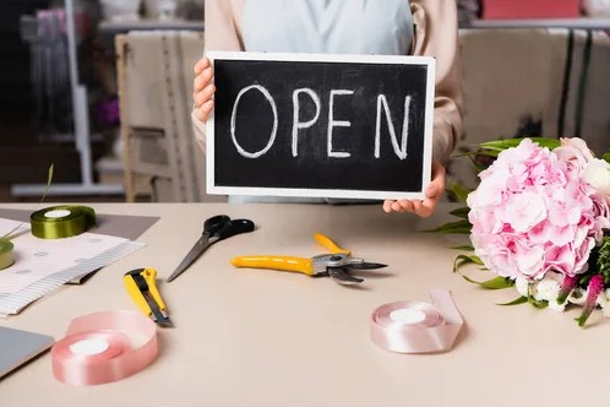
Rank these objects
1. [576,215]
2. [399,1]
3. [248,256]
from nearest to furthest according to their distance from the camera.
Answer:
[576,215] → [248,256] → [399,1]

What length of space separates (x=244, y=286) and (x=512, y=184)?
35cm

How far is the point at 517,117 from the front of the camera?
2.16m

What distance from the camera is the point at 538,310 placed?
959 millimetres

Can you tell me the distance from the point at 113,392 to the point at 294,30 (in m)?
0.88

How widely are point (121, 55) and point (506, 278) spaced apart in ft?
4.81

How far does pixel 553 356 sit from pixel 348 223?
51cm

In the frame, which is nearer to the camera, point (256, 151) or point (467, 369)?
point (467, 369)

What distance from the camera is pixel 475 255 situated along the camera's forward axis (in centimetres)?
112

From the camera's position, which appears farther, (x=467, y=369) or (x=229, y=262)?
(x=229, y=262)

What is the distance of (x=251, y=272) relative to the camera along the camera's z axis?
1079mm

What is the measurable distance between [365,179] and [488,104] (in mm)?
1122

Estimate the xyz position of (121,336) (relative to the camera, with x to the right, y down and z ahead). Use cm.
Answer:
(-19, 14, 87)

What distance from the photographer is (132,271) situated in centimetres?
104

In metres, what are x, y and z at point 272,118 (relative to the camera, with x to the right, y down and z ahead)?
(-0.04, -0.12, 1.12)

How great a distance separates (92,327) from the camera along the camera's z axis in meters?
0.90

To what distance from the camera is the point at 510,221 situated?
0.96 metres

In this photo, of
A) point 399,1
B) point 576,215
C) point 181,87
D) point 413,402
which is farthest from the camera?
point 181,87

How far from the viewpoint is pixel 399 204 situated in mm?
1122

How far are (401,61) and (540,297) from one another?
14.1 inches

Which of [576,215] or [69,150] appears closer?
[576,215]

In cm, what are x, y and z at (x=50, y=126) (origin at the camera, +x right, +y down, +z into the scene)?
(-138, -42, 447)

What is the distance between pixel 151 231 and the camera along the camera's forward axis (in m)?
1.26
